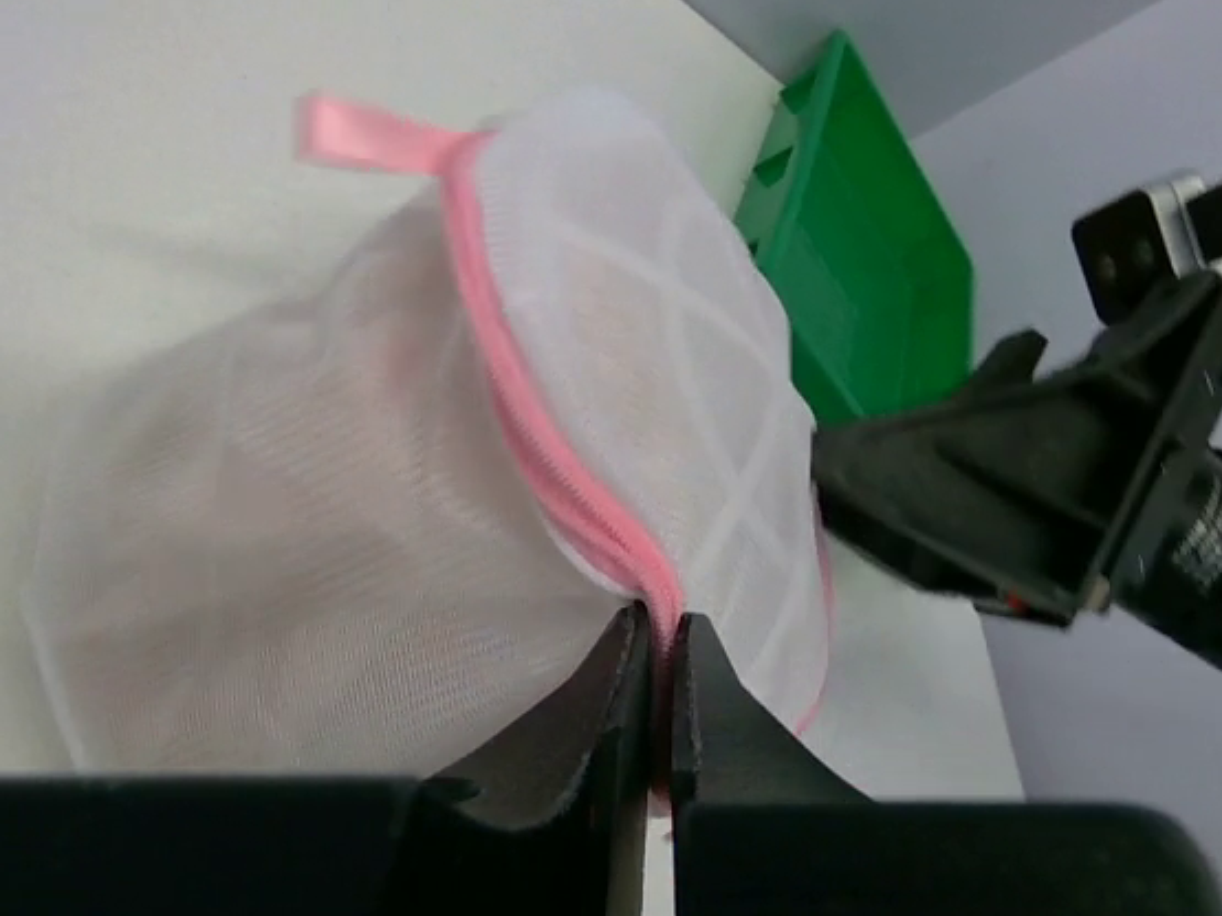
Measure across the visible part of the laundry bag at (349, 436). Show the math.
Physical size ≈ 20.1 cm
Edges: (56, 443), (811, 425)
Apparent size = √((811 − 56)² + (443 − 425)²) = 755 px
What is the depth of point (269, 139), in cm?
30.2
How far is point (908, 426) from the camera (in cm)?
22.9
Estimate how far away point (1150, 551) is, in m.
0.239
